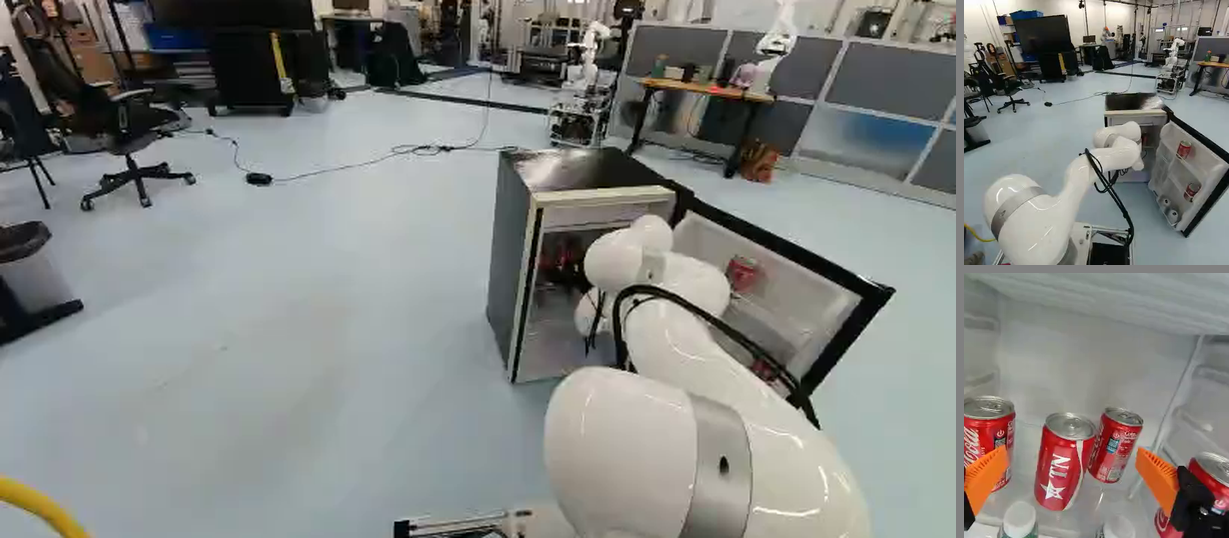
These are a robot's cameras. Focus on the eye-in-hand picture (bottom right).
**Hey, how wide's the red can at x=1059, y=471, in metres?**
0.052 m.

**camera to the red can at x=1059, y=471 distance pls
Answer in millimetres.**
163 mm.

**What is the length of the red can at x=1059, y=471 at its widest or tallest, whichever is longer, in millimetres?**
113 mm.

